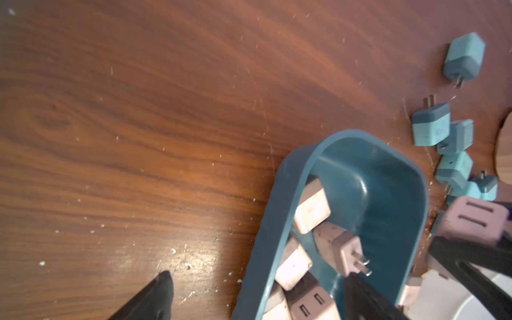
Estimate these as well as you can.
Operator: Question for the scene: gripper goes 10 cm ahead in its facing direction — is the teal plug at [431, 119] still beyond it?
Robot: yep
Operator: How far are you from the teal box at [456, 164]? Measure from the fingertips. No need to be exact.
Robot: 36 cm from the fingertips.
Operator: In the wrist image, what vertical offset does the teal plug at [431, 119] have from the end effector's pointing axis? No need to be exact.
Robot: 3 cm up in the wrist view.
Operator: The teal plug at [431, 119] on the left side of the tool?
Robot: nope
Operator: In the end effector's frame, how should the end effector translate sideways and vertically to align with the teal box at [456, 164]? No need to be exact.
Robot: Go 31 cm right and 4 cm down.
